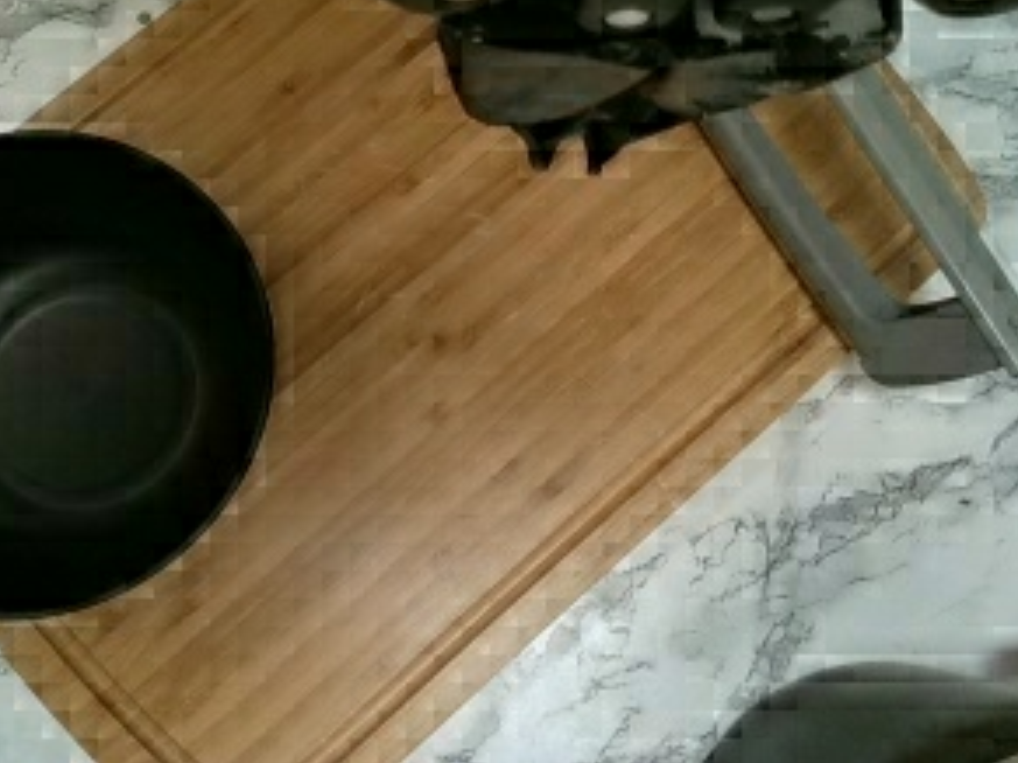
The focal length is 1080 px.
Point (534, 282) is 2 cm above the counter.
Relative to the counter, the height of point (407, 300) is 2 cm.
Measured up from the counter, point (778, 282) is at 2 cm.
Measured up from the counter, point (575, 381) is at 2 cm.
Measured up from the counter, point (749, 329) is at 2 cm.
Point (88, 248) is 3 cm above the counter.
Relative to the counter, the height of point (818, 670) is 0 cm.
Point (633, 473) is 2 cm above the counter.
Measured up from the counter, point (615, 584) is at 0 cm.
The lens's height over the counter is 44 cm.
